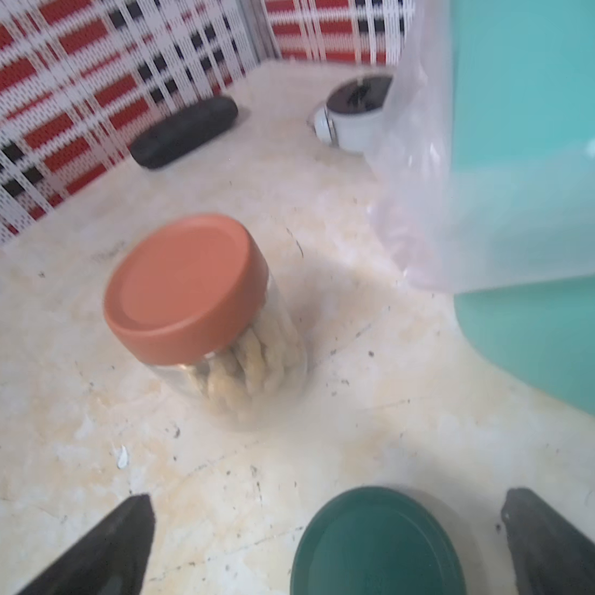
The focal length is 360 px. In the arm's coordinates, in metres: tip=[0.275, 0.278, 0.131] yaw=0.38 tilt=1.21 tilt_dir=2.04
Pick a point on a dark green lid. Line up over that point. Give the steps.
Dark green lid: at (378, 566)
Going straight down, the gripper lands at: (372, 589)
Error right in the image ~ 0.003 m
Error up in the image ~ 0.008 m
Image right, in the arm's axes = (cos(yaw), sin(yaw)) = (cos(0.38), sin(0.38)) = (0.929, 0.371)
Image up, in the arm's axes = (-sin(yaw), cos(yaw)) = (-0.371, 0.929)
Move = error right * image right + error up * image up = 0.003 * (0.929, 0.371) + 0.008 * (-0.371, 0.929) = (0.000, 0.009) m
New position = tip + move = (0.275, 0.278) + (0.000, 0.009) = (0.275, 0.287) m
Distance to move = sqrt(0.000**2 + 0.009**2) = 0.009 m
Lined up before the move (within 0.02 m)? 0.009 < 0.02, so yes
